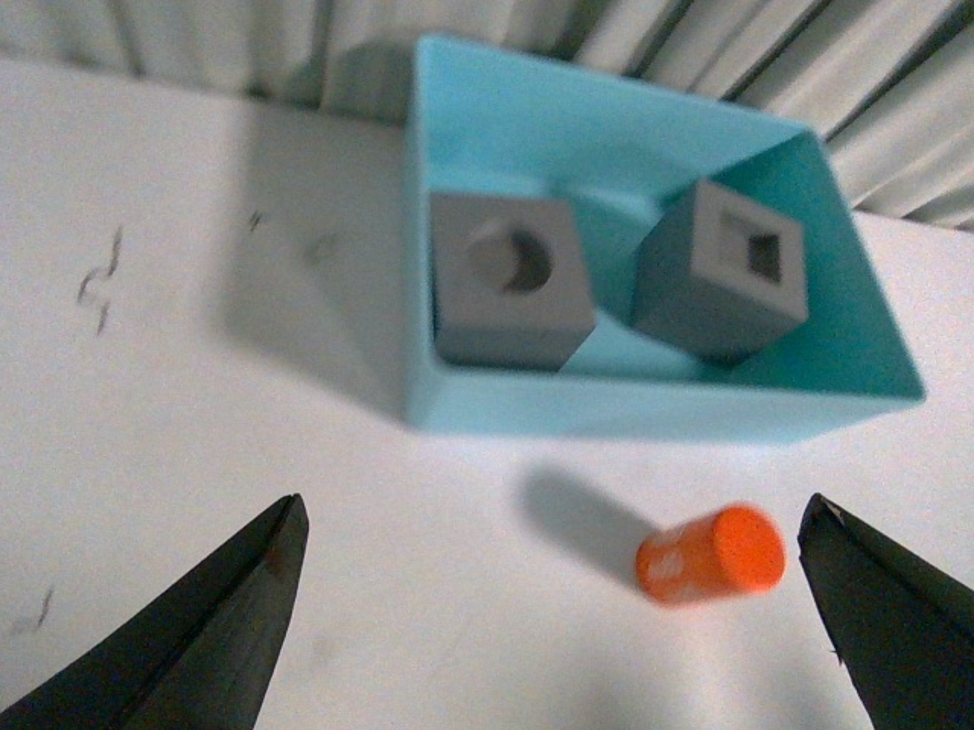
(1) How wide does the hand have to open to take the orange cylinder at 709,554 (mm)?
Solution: approx. 42 millimeters
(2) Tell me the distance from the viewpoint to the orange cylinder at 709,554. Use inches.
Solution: approx. 12.2 inches
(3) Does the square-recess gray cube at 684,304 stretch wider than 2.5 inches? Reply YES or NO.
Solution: YES
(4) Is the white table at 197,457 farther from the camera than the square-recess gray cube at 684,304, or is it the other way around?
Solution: the square-recess gray cube
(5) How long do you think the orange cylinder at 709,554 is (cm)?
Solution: approx. 8.9 centimeters
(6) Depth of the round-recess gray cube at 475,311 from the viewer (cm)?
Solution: approx. 32.3 centimeters
